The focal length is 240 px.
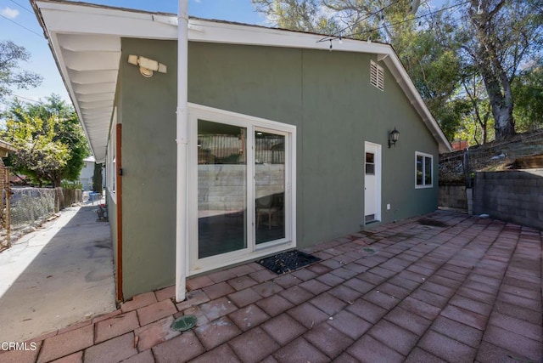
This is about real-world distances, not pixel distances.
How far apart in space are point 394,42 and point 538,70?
20.5 ft

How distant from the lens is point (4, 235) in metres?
4.84

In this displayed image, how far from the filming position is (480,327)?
2.05 metres

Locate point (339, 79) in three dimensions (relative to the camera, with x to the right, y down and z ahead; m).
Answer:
(1.40, -2.09, 4.88)

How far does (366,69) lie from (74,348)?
6.63 meters

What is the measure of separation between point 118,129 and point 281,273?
254 centimetres

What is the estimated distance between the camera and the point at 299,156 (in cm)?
412

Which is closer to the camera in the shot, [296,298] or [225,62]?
[296,298]

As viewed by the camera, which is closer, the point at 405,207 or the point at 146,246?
the point at 146,246

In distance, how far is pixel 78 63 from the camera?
275 centimetres

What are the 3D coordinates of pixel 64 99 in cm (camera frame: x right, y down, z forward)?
(-1571, -626, 1803)

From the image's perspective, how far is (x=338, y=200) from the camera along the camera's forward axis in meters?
4.86

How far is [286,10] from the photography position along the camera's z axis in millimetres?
12289

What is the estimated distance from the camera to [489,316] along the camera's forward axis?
2.21 metres

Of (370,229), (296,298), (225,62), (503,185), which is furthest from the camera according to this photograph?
(503,185)

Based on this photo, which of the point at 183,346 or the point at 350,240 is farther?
the point at 350,240

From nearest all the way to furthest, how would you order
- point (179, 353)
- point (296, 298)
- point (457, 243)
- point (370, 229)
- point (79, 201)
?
point (179, 353) → point (296, 298) → point (457, 243) → point (370, 229) → point (79, 201)

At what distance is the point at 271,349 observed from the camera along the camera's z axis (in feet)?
5.84

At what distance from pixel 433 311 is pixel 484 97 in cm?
1737

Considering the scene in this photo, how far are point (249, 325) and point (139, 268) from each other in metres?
1.36

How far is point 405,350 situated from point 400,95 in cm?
707

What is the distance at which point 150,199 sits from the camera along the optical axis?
262cm

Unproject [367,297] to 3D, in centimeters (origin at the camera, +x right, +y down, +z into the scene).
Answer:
(103, 124, 254)
